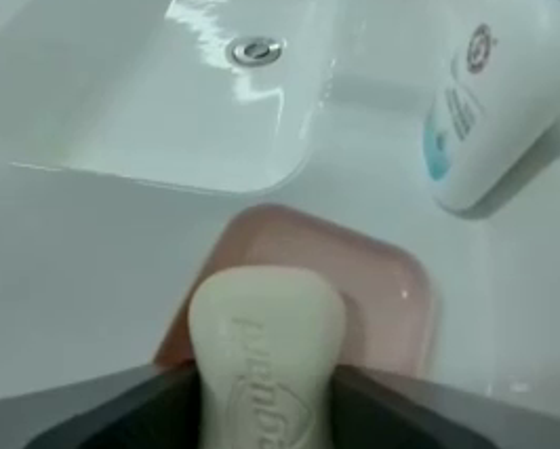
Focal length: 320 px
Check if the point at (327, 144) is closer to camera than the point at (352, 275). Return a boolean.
False
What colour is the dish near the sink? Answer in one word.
Pink
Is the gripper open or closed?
Open, with soap between its fingers
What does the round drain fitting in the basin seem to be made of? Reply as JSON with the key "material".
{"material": "metal"}
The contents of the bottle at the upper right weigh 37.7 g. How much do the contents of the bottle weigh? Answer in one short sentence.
The bottle's contents weigh 37.7 g.
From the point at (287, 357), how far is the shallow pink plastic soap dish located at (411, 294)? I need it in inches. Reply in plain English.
Straight-line distance, the point at (287, 357) to the shallow pink plastic soap dish located at (411, 294): 2.2 inches.
